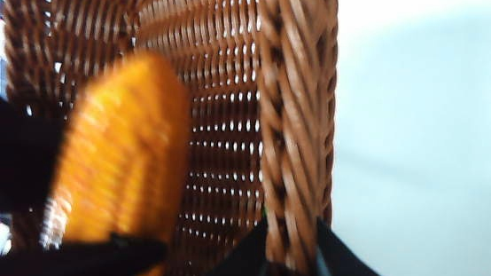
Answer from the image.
Given the corn and the basket, return the one closer to the camera.
Answer: corn
The basket near column 237, row 8 and the corn near column 120, row 172: distance (centimeters)?
Answer: 9.7
Let me know the length of the corn. Use centimeters.
Answer: 7.7
